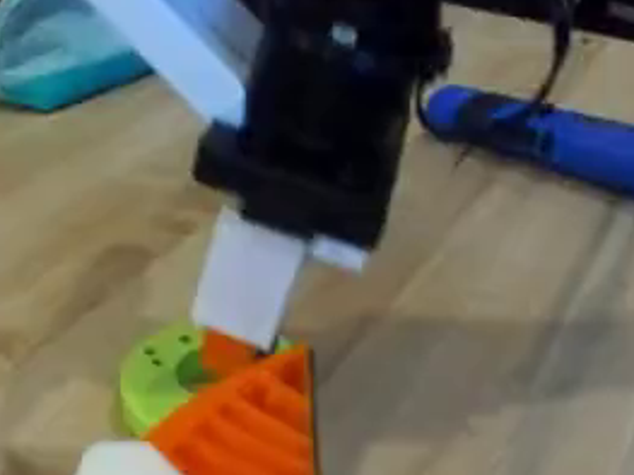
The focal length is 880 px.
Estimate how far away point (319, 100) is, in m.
0.278
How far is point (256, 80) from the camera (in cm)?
28.3
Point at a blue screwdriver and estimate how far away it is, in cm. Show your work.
Pixel: (627, 157)
Endpoints: (568, 174), (581, 115)
Span in pixels = sqrt((581 - 568)^2 + (174 - 115)^2) = 60 px
True span: about 4.1 cm
Distance from the camera = focal length * true span / span in pixels = 880 * 4.1 / 60 = 60.1 cm
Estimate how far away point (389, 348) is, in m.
0.466
